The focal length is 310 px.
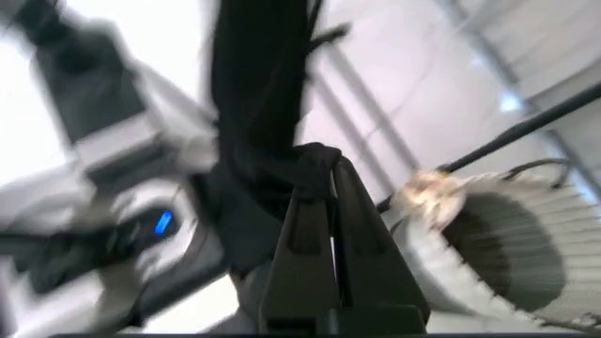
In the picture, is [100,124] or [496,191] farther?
[496,191]

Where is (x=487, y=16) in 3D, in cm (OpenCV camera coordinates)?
(84.9, -69.1, 134.8)

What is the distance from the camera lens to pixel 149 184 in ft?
1.615

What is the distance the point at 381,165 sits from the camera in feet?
3.767

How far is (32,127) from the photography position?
83.7cm

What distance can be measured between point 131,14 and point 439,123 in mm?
1288

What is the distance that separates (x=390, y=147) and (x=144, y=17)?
42.17 inches

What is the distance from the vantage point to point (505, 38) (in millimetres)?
1356

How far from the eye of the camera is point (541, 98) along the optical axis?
4.214ft

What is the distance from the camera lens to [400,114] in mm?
1241

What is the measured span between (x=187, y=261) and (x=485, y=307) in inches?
23.62

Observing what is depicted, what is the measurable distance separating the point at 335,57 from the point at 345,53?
5.4 cm

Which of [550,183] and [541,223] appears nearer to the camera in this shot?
[550,183]

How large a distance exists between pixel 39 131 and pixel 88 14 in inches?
22.08

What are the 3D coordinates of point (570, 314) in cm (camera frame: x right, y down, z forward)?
(58.9, 31.3, 65.2)

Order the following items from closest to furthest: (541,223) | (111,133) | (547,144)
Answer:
(111,133) < (541,223) < (547,144)

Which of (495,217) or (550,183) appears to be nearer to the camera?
(550,183)

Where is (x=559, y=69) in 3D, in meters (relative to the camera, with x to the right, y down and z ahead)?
(1.033, -0.402, 1.190)

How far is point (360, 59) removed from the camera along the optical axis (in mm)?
1291

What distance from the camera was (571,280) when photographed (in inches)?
30.98

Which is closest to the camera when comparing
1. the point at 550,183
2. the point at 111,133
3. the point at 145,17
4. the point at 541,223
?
the point at 111,133

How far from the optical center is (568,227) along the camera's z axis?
775 millimetres

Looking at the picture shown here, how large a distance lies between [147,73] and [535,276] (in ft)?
4.623
